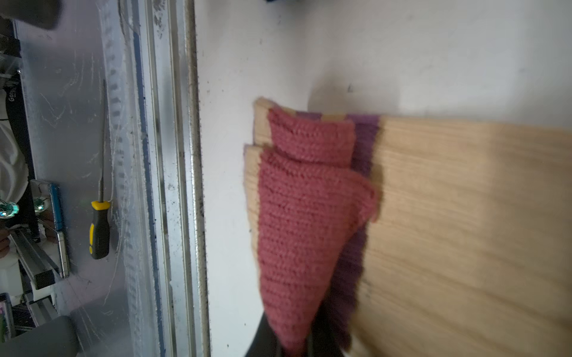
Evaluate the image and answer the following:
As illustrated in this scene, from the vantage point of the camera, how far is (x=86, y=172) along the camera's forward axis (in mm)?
247

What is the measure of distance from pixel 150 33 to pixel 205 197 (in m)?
0.12

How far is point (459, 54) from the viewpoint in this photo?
61 millimetres

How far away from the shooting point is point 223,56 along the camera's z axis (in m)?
0.12

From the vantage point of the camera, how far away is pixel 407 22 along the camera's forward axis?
68 mm

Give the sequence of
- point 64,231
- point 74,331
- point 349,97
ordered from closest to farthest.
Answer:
point 349,97 < point 64,231 < point 74,331

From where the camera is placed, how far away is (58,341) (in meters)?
0.36

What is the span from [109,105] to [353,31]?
0.23 meters

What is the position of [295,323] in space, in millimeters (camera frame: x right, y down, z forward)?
(1, 43, 62)

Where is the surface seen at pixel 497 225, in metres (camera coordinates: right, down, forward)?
(0.053, 0.013, 0.052)

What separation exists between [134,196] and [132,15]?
140 millimetres

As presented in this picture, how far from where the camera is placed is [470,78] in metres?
0.06

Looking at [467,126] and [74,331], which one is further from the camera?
[74,331]

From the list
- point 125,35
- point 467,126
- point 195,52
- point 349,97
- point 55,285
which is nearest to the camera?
point 467,126

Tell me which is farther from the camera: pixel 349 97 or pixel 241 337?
pixel 241 337

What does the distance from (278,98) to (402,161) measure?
0.06 m

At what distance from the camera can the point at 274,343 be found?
5.9 centimetres

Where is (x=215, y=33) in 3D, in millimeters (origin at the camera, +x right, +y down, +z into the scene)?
(-46, -77, 117)

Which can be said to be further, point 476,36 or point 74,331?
point 74,331

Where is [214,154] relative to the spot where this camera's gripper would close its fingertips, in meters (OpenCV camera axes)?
(-0.049, -0.061, 0.034)

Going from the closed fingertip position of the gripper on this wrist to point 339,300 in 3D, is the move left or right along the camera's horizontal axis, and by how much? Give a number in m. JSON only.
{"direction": "right", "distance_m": 0.019}

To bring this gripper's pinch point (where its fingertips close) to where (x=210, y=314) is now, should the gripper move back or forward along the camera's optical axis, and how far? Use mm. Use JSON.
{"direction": "forward", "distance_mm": 55}

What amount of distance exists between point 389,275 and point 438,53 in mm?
70

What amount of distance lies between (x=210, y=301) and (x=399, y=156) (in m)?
0.16

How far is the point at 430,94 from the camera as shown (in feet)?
0.22

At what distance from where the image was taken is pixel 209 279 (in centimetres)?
14.5

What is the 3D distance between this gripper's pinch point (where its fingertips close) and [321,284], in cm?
3.6
